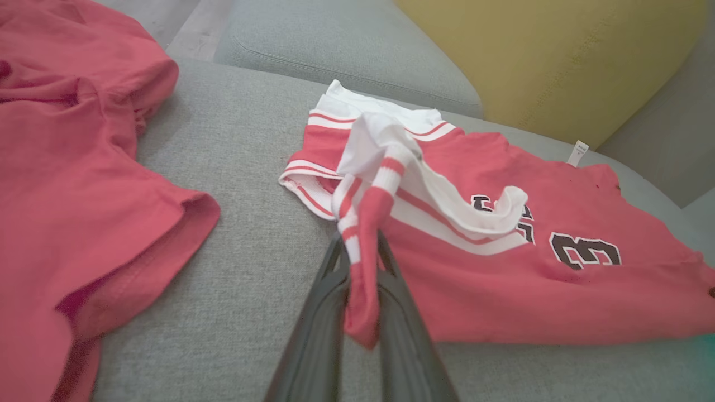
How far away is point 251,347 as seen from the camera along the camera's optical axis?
12.2 centimetres

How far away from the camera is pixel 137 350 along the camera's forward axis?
0.356ft

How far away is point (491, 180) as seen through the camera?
251 mm

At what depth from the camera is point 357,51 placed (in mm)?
508

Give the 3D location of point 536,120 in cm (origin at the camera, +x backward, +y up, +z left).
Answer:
(-58.3, 20.1, -38.9)

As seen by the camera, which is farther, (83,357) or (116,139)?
(116,139)

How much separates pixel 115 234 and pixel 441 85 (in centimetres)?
59.3

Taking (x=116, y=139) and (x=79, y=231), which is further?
(x=116, y=139)

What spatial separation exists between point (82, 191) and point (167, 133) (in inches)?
2.89

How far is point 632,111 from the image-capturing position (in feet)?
1.966

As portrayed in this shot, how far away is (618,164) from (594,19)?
0.279 metres

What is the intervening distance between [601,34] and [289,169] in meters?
0.626

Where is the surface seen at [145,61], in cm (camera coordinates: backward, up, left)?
(-17.7, 10.2, 14.3)

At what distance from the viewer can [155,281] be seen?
0.114m

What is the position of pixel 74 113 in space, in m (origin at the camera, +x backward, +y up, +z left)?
(-0.138, 0.054, 0.152)

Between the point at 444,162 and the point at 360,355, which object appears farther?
the point at 444,162

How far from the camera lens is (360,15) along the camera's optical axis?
0.645m

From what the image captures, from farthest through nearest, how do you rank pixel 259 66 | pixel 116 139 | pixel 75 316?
1. pixel 259 66
2. pixel 116 139
3. pixel 75 316

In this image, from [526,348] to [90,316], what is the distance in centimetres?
21.8

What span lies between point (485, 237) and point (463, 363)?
70 millimetres

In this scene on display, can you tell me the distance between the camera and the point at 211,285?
132 millimetres

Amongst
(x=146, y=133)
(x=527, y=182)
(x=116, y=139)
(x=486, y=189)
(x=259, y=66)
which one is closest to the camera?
(x=116, y=139)

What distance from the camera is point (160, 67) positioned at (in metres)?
0.181
